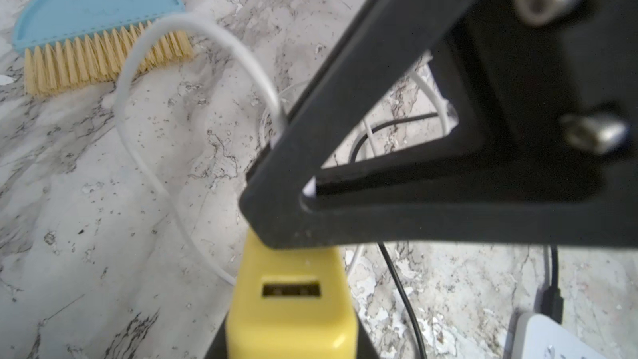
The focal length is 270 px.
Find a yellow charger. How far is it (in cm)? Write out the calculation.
Pixel: (290, 324)
Opposite edges: (229, 309), (352, 309)
Size in the image = 352 - 229 = 123 px
Physical size ≈ 2.6 cm
Distance from the camera = focal length × physical size / size in the image = 270 × 2.6 / 123 = 5.7 cm
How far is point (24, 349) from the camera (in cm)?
13.8
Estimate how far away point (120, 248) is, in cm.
16.0
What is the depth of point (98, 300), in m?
0.15
